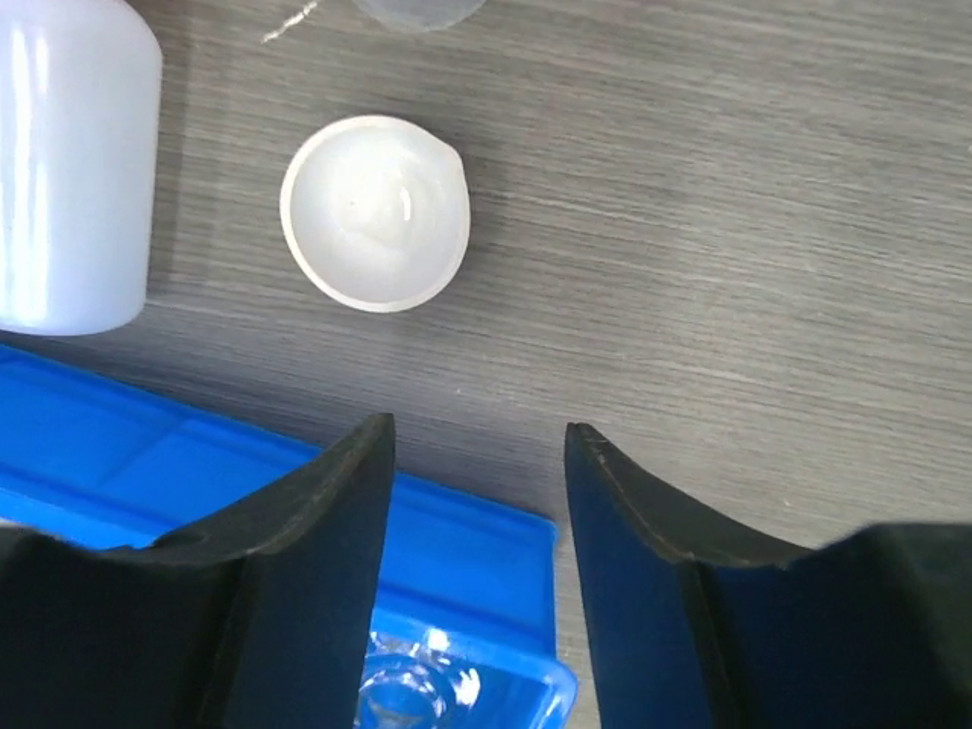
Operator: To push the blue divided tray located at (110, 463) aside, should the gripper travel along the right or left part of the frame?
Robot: left
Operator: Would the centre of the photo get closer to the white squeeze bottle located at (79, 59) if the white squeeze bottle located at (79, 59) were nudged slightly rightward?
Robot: yes
